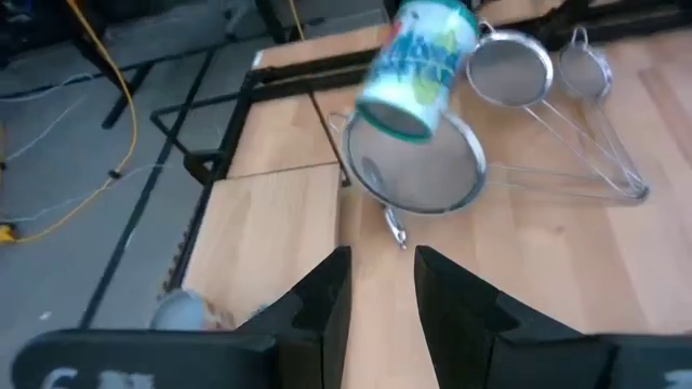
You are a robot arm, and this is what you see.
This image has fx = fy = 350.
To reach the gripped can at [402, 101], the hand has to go right.
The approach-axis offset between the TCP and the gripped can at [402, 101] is 14.1 cm.
